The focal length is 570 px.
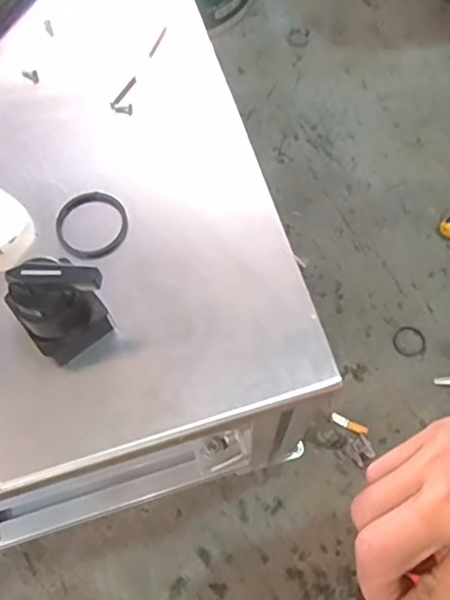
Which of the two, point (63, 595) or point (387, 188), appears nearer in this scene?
point (63, 595)

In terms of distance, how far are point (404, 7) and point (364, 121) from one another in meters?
0.219

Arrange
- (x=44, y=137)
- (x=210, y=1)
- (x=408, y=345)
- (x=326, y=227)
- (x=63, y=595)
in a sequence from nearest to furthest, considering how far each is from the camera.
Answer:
(x=44, y=137) < (x=63, y=595) < (x=408, y=345) < (x=326, y=227) < (x=210, y=1)

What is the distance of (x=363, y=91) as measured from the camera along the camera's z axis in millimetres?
760

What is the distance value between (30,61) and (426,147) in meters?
0.547

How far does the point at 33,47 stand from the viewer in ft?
1.062

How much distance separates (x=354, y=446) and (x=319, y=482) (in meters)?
0.051

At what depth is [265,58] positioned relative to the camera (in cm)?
79.6

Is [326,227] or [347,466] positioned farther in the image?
[326,227]

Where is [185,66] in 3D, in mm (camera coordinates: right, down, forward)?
(-21, -130, 312)

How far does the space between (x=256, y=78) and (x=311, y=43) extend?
0.316 ft

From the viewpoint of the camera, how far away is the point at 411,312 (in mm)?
636

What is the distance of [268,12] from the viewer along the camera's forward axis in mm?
823

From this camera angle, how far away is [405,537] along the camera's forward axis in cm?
22.1

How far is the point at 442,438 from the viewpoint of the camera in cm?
23.5

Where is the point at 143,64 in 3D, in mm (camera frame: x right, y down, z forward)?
(-45, -132, 316)

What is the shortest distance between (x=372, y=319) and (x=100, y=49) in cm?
42.6

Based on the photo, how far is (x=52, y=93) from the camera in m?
0.309

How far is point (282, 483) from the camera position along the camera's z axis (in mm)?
572

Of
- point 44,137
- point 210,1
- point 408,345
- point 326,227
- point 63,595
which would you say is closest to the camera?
point 44,137

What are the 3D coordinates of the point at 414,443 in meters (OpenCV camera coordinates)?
(0.084, 0.063, 0.250)

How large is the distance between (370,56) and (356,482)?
0.577m
